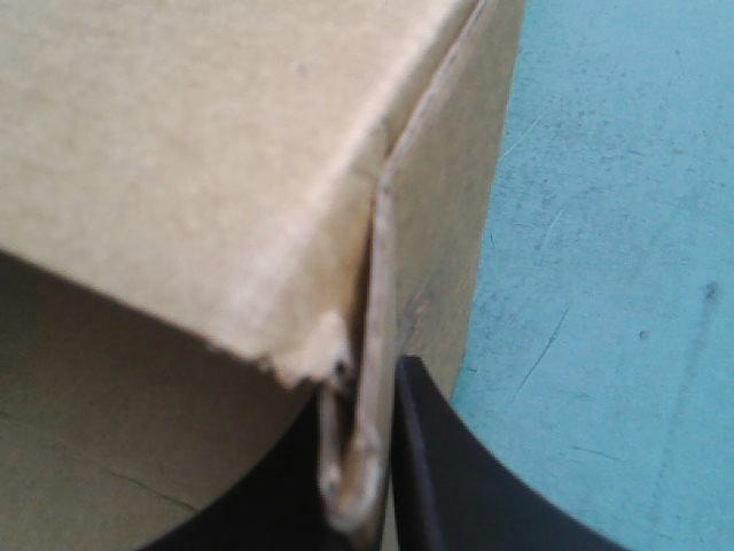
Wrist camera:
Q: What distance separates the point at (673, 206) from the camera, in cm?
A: Its depth is about 27 centimetres.
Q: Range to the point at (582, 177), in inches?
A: About 11 inches.
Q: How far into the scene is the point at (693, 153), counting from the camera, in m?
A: Roughly 0.29 metres from the viewpoint.
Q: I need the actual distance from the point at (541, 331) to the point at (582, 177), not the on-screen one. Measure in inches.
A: Estimated: 3 inches.
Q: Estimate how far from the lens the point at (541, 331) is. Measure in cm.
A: 25 centimetres or so.
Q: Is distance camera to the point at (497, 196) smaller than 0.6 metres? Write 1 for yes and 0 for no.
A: 1
